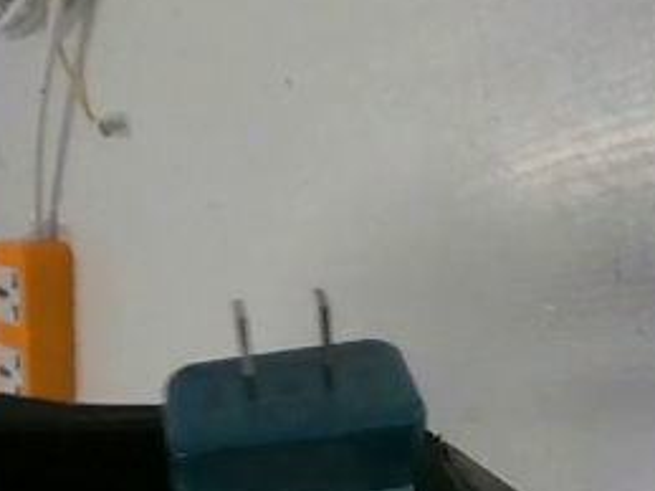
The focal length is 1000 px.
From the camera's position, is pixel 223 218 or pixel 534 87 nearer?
pixel 534 87

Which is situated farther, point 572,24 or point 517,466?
point 517,466

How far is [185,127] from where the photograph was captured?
49.5 centimetres

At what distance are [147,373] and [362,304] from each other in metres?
0.167

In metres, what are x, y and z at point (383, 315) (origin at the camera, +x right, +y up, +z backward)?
(0.022, -0.029, -0.409)

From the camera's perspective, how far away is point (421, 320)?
15.51 inches

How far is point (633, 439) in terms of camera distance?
1.092 feet

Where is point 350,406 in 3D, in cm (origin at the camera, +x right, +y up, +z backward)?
(0.3, -2.5, -15.1)

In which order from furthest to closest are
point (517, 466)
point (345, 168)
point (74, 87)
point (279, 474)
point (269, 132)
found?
point (74, 87) → point (269, 132) → point (345, 168) → point (517, 466) → point (279, 474)

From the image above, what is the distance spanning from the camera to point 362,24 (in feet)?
1.334

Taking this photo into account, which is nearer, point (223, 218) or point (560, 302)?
point (560, 302)

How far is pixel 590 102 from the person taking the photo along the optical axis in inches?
13.32

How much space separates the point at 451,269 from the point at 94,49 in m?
0.267

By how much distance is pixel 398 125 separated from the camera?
15.65 inches

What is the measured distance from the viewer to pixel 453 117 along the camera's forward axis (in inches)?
14.88

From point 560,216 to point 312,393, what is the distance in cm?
21.3

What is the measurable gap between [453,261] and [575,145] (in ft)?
0.212

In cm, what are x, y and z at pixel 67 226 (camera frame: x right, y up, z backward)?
(-15.5, 1.1, -58.3)

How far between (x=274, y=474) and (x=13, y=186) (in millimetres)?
523

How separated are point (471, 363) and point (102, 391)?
0.268m

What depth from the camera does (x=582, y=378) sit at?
0.345m

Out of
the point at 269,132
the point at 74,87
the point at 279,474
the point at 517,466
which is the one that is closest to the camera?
the point at 279,474

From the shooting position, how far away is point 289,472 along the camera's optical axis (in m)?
0.148
